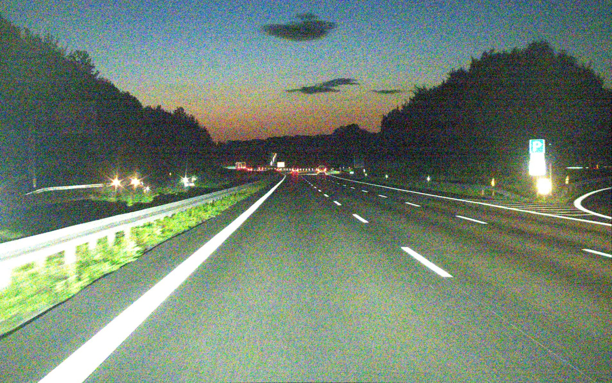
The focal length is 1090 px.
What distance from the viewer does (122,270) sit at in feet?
55.3

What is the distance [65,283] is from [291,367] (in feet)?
22.6

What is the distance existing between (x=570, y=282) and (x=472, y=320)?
4.70 metres

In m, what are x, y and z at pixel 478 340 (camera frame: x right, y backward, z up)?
(1.61, -10.09, -1.40)

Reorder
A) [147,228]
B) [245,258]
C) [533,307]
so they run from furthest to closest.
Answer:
[147,228]
[245,258]
[533,307]

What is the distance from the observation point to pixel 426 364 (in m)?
8.71

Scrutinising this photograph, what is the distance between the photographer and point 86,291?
13811 mm

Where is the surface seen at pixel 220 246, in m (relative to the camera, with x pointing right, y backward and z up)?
(-1.66, -21.79, -1.16)

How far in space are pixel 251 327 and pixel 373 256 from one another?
905cm

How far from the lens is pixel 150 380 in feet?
26.1

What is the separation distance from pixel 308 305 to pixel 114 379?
4.68 metres

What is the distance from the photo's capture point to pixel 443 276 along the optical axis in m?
16.2

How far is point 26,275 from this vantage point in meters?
13.6

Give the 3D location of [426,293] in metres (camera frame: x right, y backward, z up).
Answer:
(1.57, -14.01, -1.34)

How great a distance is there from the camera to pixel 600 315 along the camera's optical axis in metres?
12.0

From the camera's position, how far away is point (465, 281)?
15.3 metres

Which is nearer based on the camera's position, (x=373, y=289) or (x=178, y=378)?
(x=178, y=378)

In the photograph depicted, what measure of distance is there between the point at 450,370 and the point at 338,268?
8639mm

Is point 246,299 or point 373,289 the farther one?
point 373,289

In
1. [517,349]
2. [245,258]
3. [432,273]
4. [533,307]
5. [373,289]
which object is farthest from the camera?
[245,258]

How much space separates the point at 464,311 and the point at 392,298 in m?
1.38

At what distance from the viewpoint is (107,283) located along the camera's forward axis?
1442cm

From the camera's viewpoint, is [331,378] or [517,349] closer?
[331,378]
